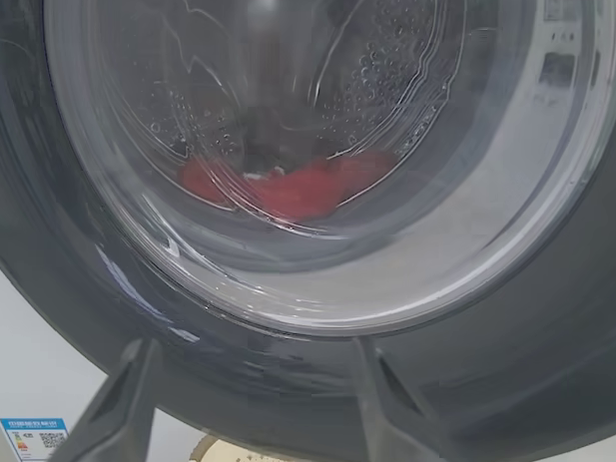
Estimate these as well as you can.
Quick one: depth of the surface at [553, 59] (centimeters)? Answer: ~34.4 cm
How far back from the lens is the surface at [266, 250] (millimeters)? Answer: ~380 mm
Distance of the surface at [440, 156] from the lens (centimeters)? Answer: ~37.6 cm
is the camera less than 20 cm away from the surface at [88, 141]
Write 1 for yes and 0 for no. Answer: 0
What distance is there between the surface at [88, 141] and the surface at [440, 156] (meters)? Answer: ~0.249 m
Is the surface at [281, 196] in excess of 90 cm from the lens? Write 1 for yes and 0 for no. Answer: 0
